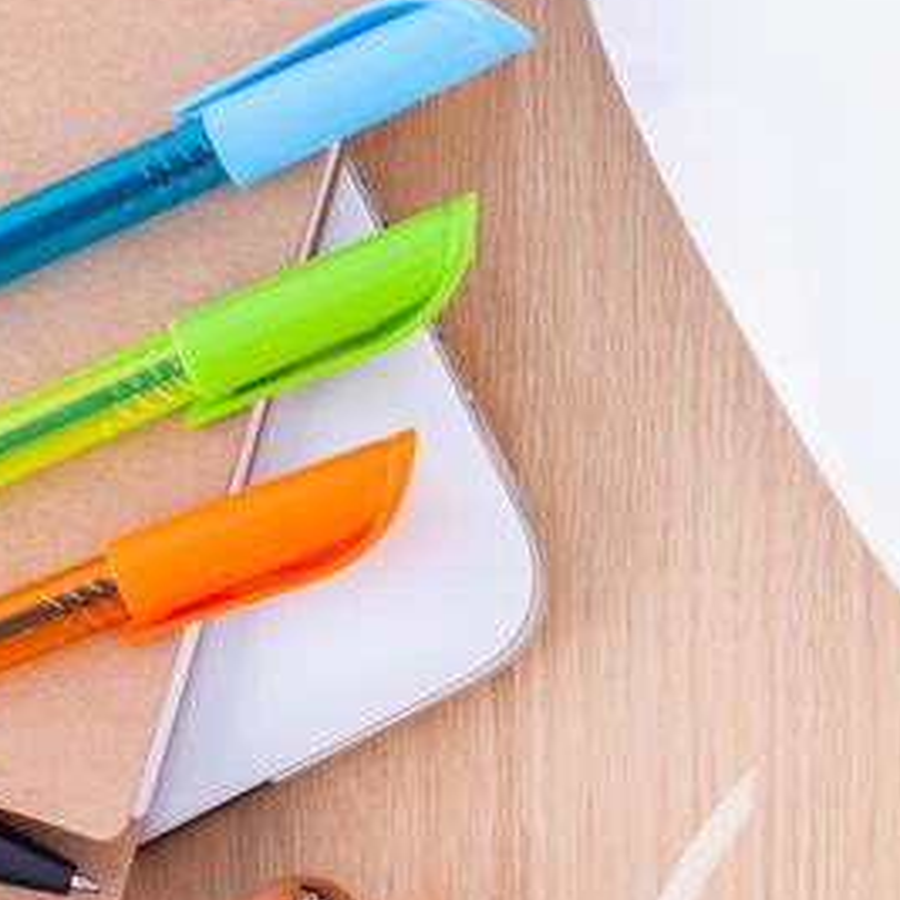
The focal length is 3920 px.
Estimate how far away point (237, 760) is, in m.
0.459
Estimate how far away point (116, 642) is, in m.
0.445
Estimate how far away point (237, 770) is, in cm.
45.9
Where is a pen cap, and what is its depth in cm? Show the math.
Pixel: (348, 79)
Edges: (207, 136), (507, 15)
Span in the image = √((507 − 207)² + (136 − 15)²) = 323 px
Real span ≈ 3.6 cm
Distance = focal length × real span / span in the image = 3920 × 3.6 / 323 = 43.7 cm
